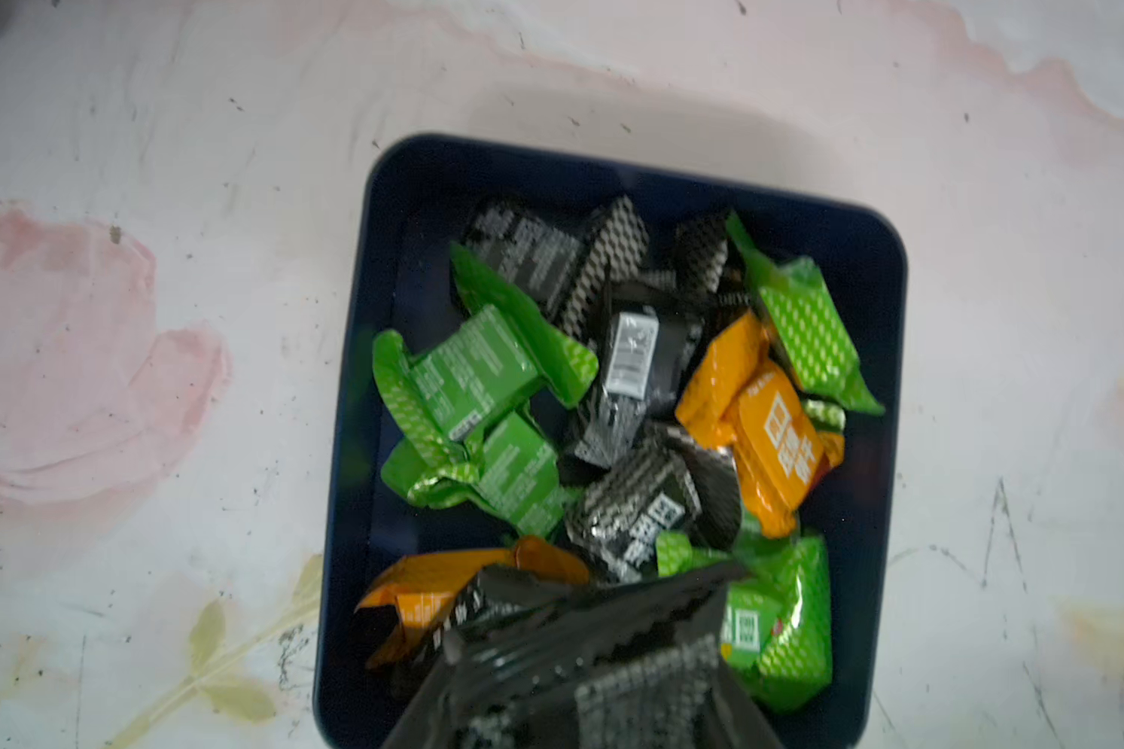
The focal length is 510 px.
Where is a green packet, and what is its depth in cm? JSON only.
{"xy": [811, 337], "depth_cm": 17.9}
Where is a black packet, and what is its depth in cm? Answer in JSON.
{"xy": [641, 500], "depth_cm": 18.1}
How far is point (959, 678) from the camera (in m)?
0.24
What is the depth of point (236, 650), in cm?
20.3
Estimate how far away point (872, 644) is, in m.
0.17
